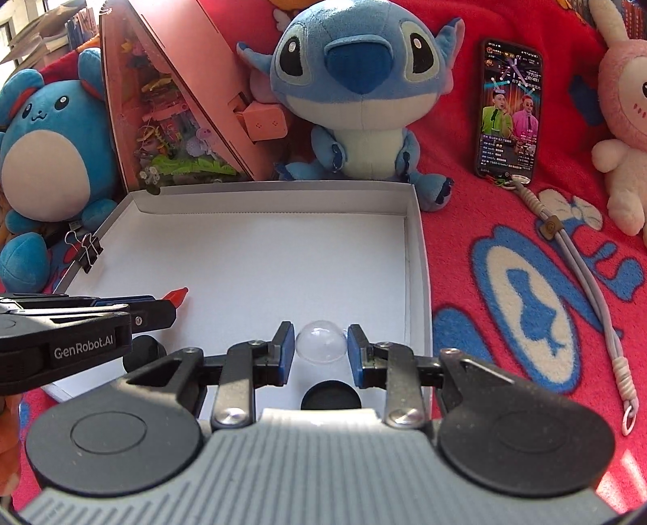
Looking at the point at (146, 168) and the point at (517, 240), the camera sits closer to the point at (517, 240).
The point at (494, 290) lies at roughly 8in from the camera.
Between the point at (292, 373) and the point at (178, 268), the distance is 6in.
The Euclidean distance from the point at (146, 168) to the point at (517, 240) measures 15in.
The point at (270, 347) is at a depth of 4in.
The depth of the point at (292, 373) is 7in.
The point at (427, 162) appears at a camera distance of 12in.
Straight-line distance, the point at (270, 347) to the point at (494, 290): 7in.
